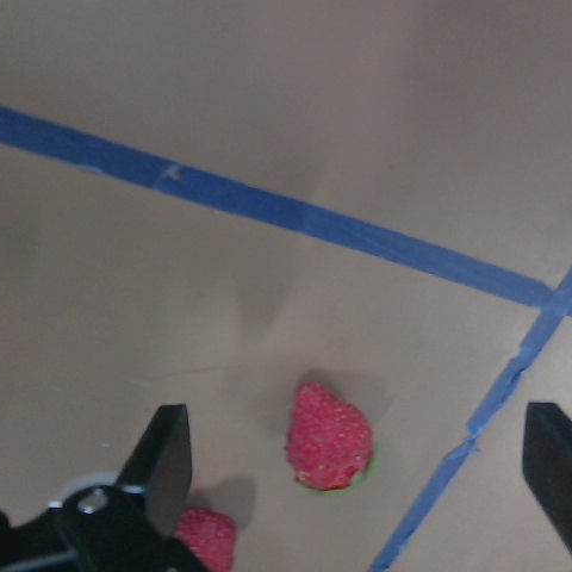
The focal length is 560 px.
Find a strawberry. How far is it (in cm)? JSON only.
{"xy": [330, 431], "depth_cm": 18.2}
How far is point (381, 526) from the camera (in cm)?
23.9
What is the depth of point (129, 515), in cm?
9.6
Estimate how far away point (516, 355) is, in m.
0.205
